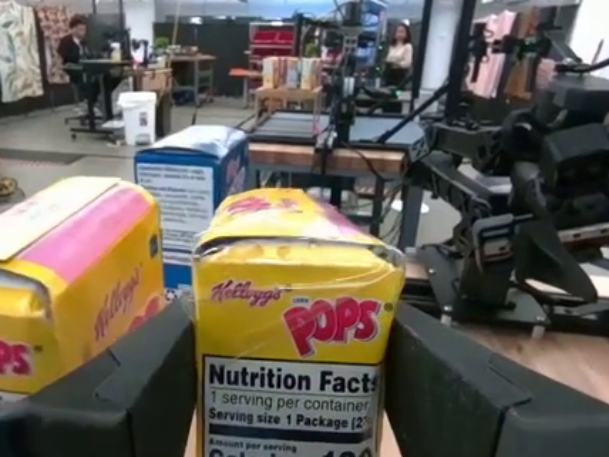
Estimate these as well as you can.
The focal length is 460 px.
camera-to-spot at (262, 412) distance (centimeters):
8.9
the spot at (505, 379) camera depth (centimeters):
6.9
the spot at (352, 359) camera distance (centimeters):
9.0
estimated depth of the spot at (502, 229) (centimeters):
44.4
